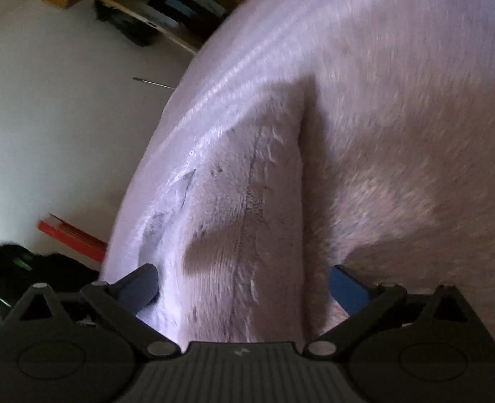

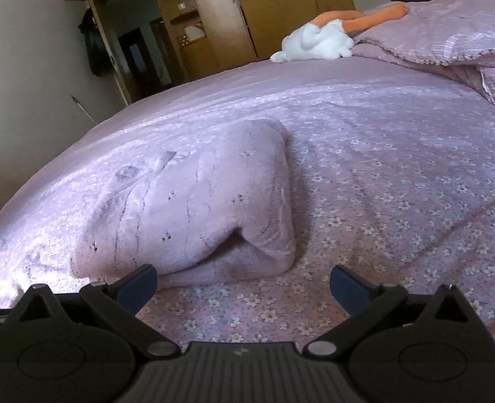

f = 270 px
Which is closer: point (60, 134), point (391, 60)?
point (391, 60)
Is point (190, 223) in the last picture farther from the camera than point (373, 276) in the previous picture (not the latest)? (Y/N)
Y
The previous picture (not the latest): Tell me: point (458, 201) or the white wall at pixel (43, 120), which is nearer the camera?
point (458, 201)
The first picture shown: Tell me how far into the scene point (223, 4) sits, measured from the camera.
about 2.555 m
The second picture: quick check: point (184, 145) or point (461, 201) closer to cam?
point (461, 201)
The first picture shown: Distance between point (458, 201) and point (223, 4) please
about 3.356 m
